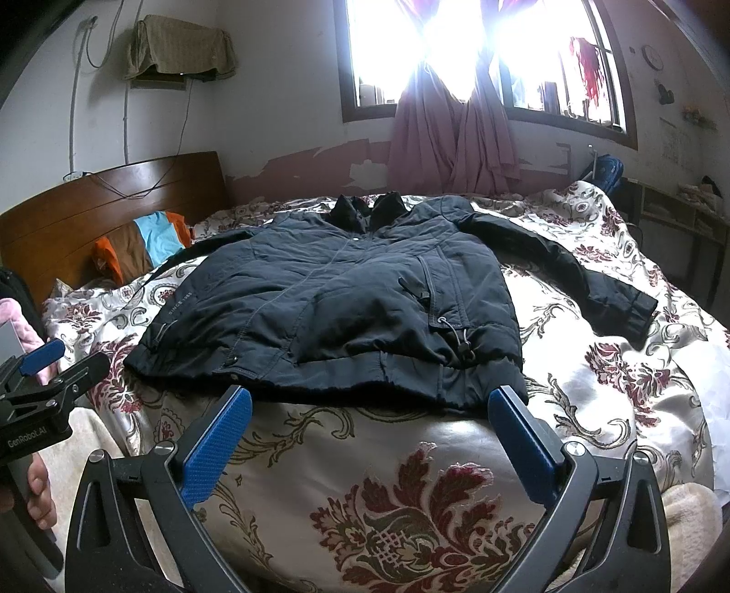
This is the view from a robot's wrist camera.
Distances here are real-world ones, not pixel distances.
Could you work out the distance between the spot at pixel column 471, row 229 and the spot at pixel column 164, row 389? A rough figure will do. Spell it out.
=> fifty-three centimetres
Which is closer: the spot at pixel column 471, row 229, the spot at pixel column 191, row 410?
=> the spot at pixel column 191, row 410
The spot at pixel column 442, row 259 — depth? A rough figure will do. Spell it out.
=> thirty-nine centimetres
Report the point-to-point distance between the spot at pixel column 191, row 410 and the spot at pixel column 229, row 429. A rough figure will do. Spell it out.
=> twenty-three centimetres
Is the spot at pixel column 164, row 389 nearer the camera than the spot at pixel column 288, row 91, or is it the reverse?
=> the spot at pixel column 164, row 389
Next: the spot at pixel column 187, row 134 or the spot at pixel column 229, row 429, which is closer to the camera?
=> the spot at pixel column 229, row 429
How far is it from the spot at pixel column 288, row 91 over to the spot at pixel column 187, row 134? A rough figure will do. Spell it out.
=> sixty-four centimetres
